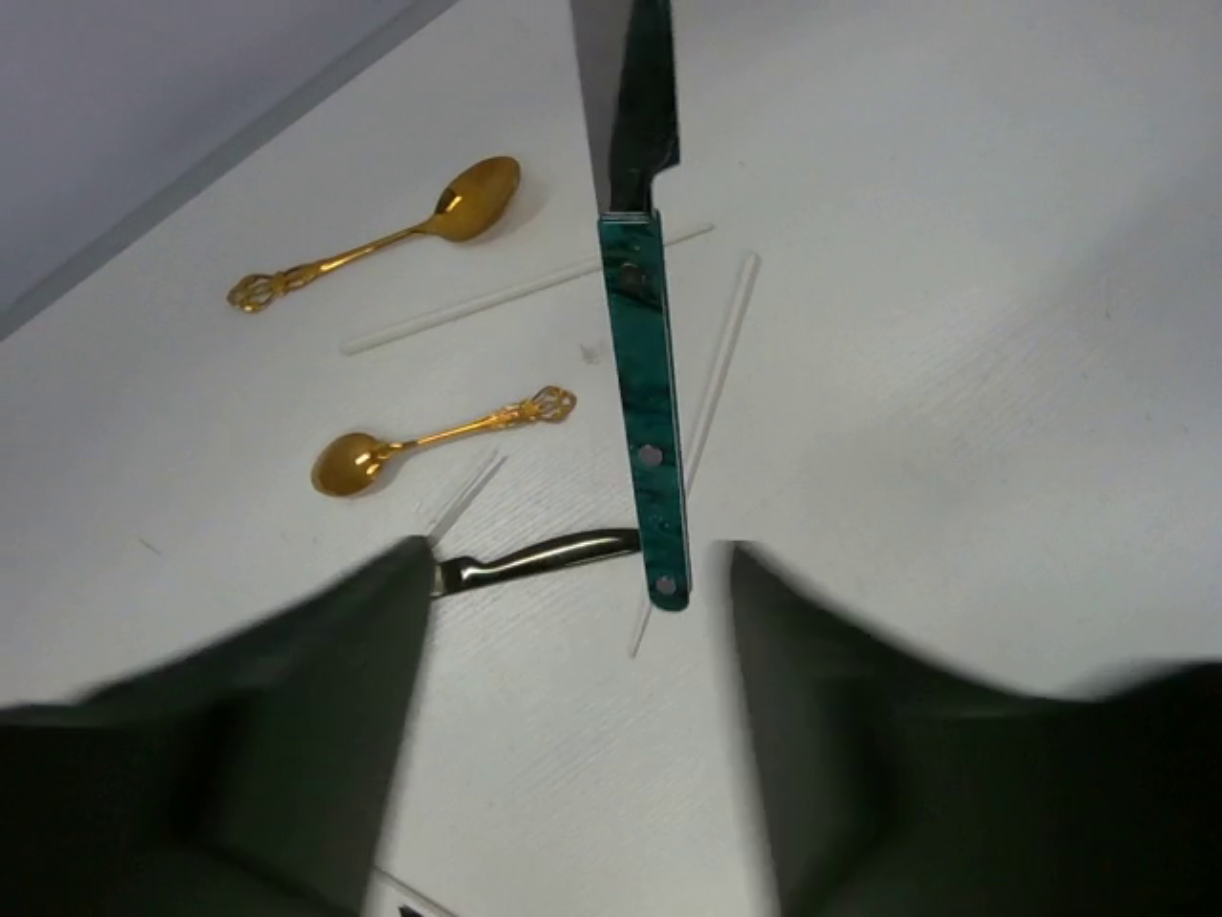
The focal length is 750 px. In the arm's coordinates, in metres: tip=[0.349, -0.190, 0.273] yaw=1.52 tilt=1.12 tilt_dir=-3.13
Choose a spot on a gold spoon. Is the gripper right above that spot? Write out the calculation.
Gold spoon: pixel (472, 201)
Where the gripper would land: (660, 612)
Offset right in the picture ≈ -0.104 m
Offset up in the picture ≈ 0.234 m
Picture right, in the arm's axes = (cos(yaw), sin(yaw)) = (cos(1.52), sin(1.52)) = (0.051, 0.999)
Picture up, in the arm's axes = (-sin(yaw), cos(yaw)) = (-0.999, 0.051)
Move = offset right * picture right + offset up * picture up = -0.104 * (0.051, 0.999) + 0.234 * (-0.999, 0.051) = (-0.239, -0.092) m
Goal = tip + move = (0.349, -0.190) + (-0.239, -0.092) = (0.110, -0.282) m
Length of the move = sqrt((-0.239)^2 + (-0.092)^2) = 0.256 m
Lined up (within 0.02 m)? 0.256 >= 0.02, so no
